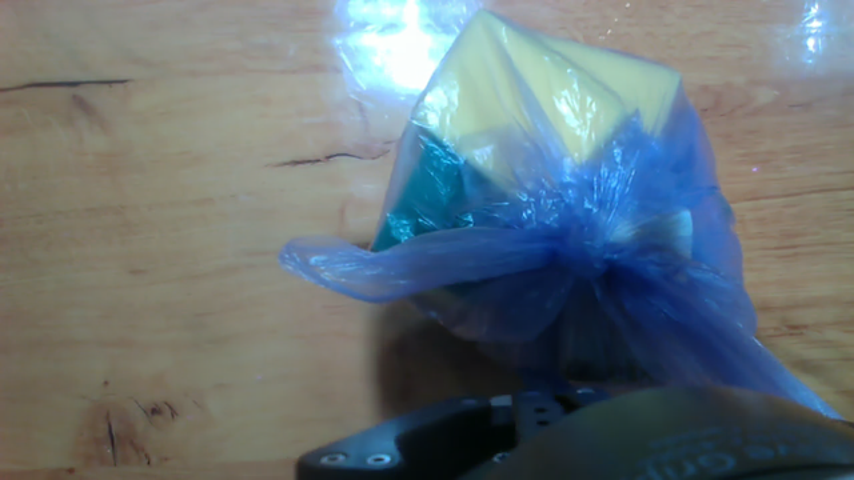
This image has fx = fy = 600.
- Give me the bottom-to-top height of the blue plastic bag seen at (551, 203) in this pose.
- about 171 mm
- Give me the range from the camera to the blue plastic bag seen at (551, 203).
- about 309 mm
